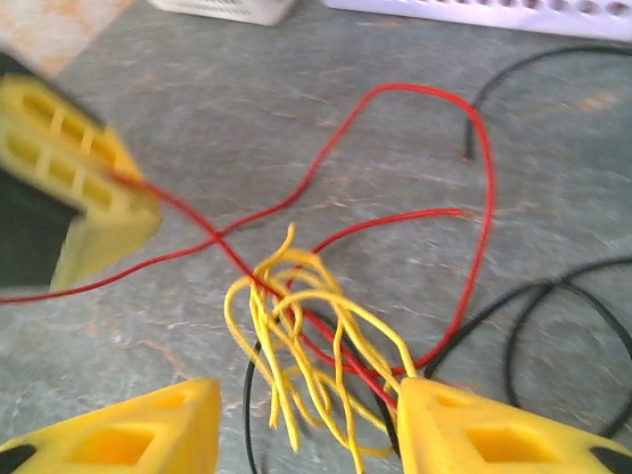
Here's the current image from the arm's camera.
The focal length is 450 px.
<question>Could you estimate how far the spot at pixel 400,56 is from the camera, in cm? A rough figure will do. Tell me briefly.</question>
<answer>31cm from the camera.</answer>
<question>As seen in the photo, which lies farther from the camera: the spot at pixel 212,426 or the spot at pixel 191,365? Tell me briefly.</question>
<answer>The spot at pixel 191,365 is more distant.</answer>
<question>Which one is deeper in the image, the spot at pixel 507,315 or the spot at pixel 24,455? Tell me briefly.</question>
<answer>The spot at pixel 507,315 is further.</answer>
<question>For this image, determine the depth of the spot at pixel 303,466. Use cm. A rough figure will do. Tell me briefly.</question>
<answer>Around 20cm.</answer>
